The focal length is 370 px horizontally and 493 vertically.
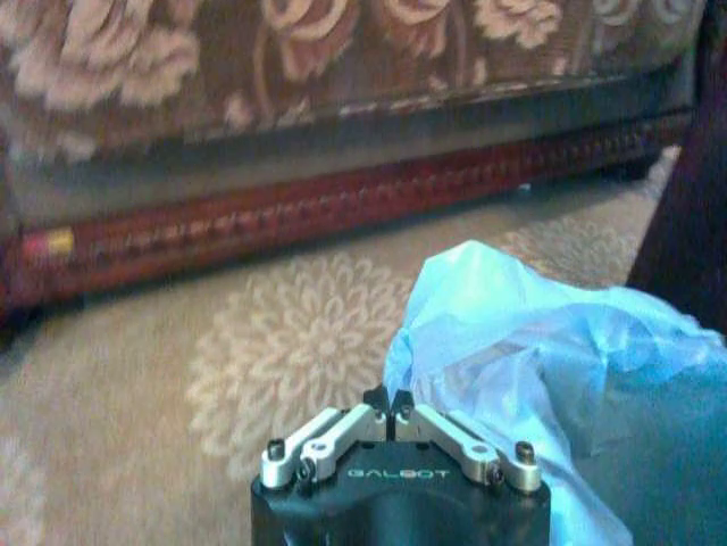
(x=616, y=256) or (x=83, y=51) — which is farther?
(x=616, y=256)

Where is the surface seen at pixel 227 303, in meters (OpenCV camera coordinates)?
(-0.266, 0.036, 0.696)

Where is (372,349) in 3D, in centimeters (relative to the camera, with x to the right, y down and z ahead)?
(0.5, 9.3, 64.0)

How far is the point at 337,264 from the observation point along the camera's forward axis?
79.2 cm

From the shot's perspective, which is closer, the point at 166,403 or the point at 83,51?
the point at 83,51

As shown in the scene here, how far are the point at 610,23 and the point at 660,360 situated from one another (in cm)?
67.5

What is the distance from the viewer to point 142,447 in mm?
500

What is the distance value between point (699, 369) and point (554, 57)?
56.2 cm

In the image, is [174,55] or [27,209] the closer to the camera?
[174,55]

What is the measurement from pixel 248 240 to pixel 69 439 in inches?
13.04

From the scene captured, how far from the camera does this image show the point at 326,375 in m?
0.597

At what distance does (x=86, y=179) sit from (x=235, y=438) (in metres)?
0.351

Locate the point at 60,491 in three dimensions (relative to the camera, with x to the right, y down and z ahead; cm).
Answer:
(-38.3, 19.9, 45.7)

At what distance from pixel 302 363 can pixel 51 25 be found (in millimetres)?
441

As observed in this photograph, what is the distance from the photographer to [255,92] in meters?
0.499

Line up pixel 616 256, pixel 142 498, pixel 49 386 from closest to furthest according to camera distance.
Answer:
pixel 142 498
pixel 49 386
pixel 616 256

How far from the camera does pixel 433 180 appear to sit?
776 mm

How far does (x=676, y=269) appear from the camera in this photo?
539 millimetres

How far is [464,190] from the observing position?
819 millimetres

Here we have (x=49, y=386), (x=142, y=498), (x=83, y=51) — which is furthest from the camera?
(x=49, y=386)

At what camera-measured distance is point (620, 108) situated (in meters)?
0.958

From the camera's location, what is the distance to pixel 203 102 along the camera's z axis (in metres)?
0.476

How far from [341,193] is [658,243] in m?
0.518
